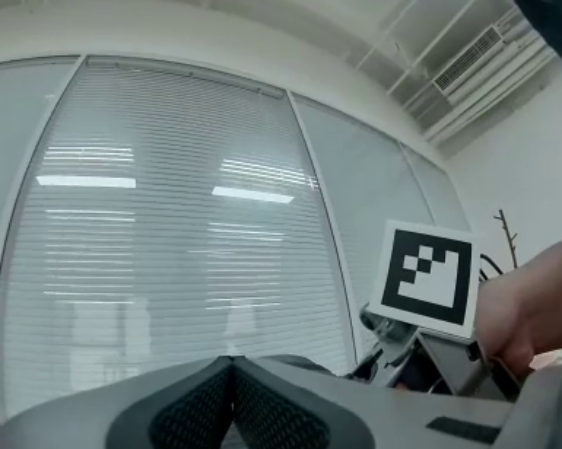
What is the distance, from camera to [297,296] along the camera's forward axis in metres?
0.702

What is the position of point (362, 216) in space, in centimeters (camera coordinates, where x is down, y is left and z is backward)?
(-4.1, -38.7, -105.6)

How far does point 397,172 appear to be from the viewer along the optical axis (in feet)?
4.950

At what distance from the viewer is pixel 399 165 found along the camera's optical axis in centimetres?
158.7

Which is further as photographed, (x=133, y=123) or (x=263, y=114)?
(x=263, y=114)

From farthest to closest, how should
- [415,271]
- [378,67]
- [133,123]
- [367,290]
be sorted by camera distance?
[378,67], [367,290], [133,123], [415,271]

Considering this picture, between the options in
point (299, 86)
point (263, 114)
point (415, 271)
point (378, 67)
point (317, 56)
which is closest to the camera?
point (415, 271)

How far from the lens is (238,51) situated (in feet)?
4.125

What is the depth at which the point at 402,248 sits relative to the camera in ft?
0.453

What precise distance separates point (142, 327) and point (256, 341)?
0.316m

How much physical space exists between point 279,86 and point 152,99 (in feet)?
2.419

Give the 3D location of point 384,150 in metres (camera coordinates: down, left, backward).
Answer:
(-0.528, -0.749, -1.559)

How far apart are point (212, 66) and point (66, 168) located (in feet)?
2.937

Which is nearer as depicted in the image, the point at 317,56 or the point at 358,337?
the point at 358,337

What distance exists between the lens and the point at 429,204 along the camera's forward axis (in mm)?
1610

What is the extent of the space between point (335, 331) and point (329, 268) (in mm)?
226

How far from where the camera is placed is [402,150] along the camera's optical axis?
69.74 inches

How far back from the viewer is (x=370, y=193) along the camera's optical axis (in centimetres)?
118.3

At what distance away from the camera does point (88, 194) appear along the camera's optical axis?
19.09 inches

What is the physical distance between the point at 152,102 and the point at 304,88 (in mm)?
1013

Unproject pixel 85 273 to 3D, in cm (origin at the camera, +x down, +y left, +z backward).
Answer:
(11.5, 48.4, -40.7)

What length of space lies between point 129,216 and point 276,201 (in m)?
0.507

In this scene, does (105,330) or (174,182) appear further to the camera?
(174,182)
